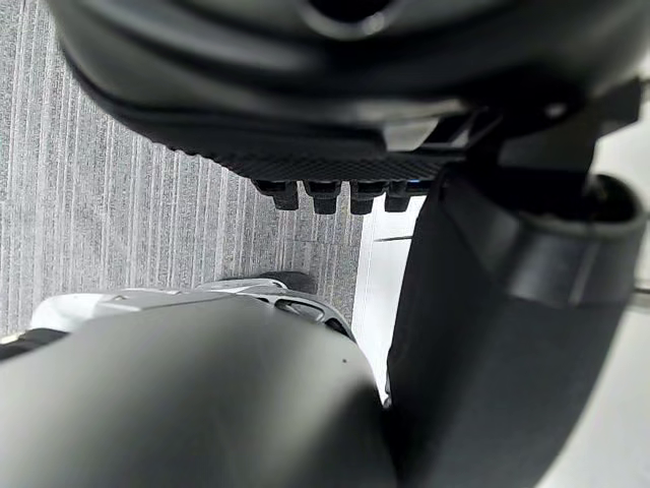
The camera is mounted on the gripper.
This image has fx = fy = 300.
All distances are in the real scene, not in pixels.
the spot at (161, 287) / the spot at (451, 168) distance = 63.0 centimetres
the spot at (322, 423) / the spot at (270, 397) distance = 1.3 centimetres
the spot at (20, 115) / the spot at (29, 38) distance = 14.1 centimetres
the spot at (322, 423) depth (from camera) = 6.7 centimetres
proximity winner the spot at (451, 168) vs the spot at (161, 287) = The spot at (451, 168)
the spot at (463, 266) depth from viewpoint = 5.0 centimetres
viewer distance to the spot at (29, 38) = 51.7 centimetres
